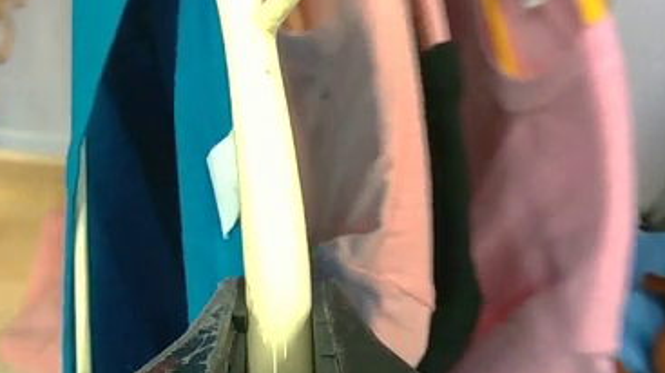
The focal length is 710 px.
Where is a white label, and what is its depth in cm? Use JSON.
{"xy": [221, 160], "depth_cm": 17.7}
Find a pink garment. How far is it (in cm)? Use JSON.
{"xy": [350, 71], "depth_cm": 34.9}
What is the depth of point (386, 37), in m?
0.332
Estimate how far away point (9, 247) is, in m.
0.772
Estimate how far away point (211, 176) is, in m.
0.185
